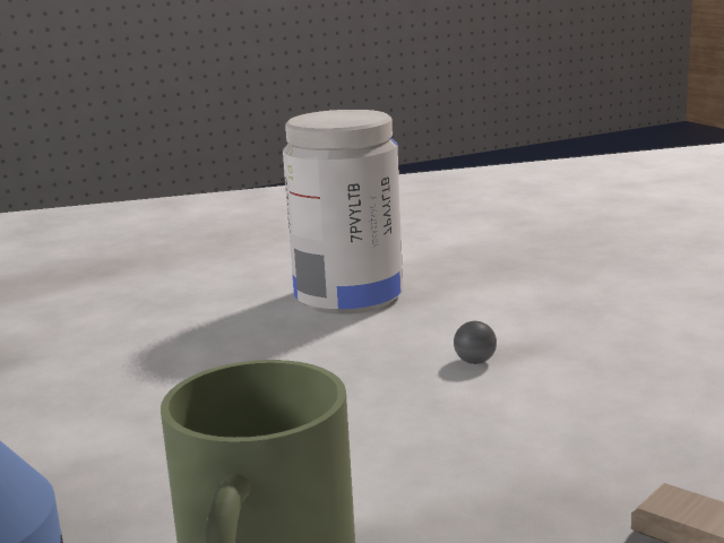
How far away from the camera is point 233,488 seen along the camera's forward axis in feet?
1.128

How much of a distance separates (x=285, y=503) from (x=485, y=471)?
0.168 meters

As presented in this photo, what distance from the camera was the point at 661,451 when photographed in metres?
0.513

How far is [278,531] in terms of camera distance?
0.364 m

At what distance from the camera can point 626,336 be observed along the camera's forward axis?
0.653 meters

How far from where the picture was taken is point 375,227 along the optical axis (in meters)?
0.696

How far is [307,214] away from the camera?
27.36 inches

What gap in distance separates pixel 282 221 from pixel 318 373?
0.558m

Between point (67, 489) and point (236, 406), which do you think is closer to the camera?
point (236, 406)

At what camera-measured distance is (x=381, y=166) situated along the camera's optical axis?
688mm

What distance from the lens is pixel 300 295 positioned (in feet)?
2.378

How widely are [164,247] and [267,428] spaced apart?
0.495m

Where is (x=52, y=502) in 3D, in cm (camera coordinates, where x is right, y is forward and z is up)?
(-9.5, 31.1, -7.1)

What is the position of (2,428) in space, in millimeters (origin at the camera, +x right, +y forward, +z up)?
(-202, 574, -88)

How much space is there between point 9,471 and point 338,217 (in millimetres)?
407
